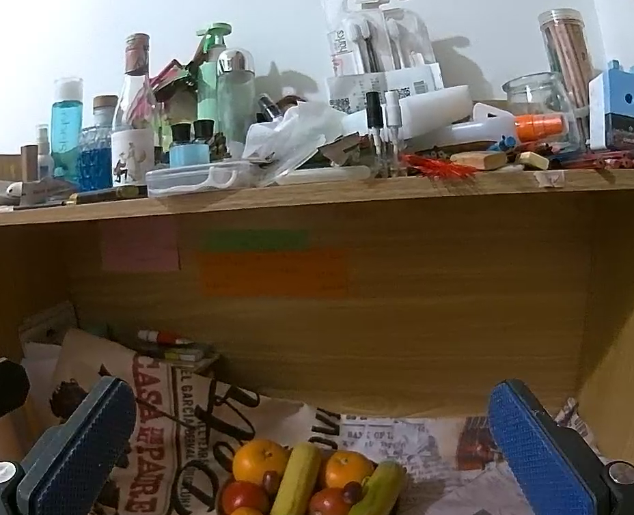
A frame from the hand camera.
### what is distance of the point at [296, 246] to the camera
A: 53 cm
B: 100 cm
A: 53 cm

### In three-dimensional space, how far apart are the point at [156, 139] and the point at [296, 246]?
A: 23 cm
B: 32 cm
A: 23 cm

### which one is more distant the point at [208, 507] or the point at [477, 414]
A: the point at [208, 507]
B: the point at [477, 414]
B: the point at [477, 414]

